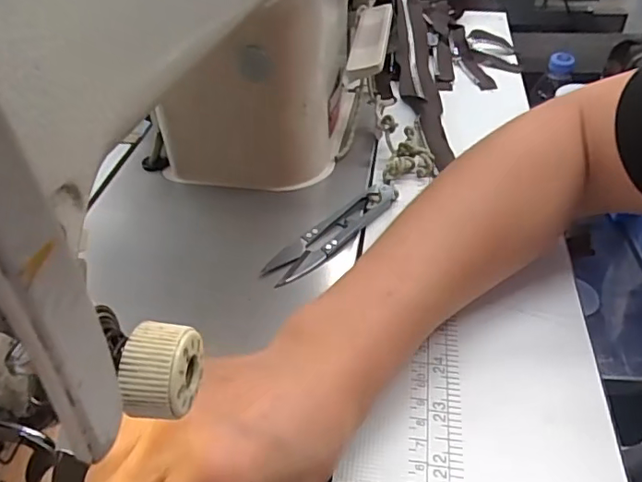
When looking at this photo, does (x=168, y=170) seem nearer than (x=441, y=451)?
No

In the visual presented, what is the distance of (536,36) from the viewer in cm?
168.6

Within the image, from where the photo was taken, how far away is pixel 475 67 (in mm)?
500

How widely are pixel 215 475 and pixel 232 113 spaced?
9.03 inches

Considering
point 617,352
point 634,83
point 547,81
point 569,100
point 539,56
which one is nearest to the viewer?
point 634,83

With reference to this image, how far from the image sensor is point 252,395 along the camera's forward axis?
0.189m

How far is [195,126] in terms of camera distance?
13.76 inches

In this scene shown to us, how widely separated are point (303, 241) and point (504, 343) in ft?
0.415

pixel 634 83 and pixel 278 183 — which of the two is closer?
pixel 634 83

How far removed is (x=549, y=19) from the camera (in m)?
2.204

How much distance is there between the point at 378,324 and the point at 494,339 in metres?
0.083

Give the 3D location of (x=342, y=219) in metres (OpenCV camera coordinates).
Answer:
(0.013, -0.013, 0.337)

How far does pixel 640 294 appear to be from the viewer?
0.638m

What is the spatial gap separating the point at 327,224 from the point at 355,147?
0.093 meters

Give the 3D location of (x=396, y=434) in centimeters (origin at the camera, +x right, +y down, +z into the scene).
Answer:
(3.3, 8.4, 23.7)

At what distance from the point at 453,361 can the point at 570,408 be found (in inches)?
2.15

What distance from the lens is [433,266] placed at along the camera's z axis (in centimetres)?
24.4

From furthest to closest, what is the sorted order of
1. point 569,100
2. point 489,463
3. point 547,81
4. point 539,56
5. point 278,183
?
point 539,56, point 547,81, point 278,183, point 569,100, point 489,463

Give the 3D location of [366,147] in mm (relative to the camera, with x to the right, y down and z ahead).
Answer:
(34, -70, 408)

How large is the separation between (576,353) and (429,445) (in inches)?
3.58

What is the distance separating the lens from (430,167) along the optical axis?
0.375 metres

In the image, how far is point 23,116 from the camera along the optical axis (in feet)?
2.092

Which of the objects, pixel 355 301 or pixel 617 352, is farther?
pixel 617 352
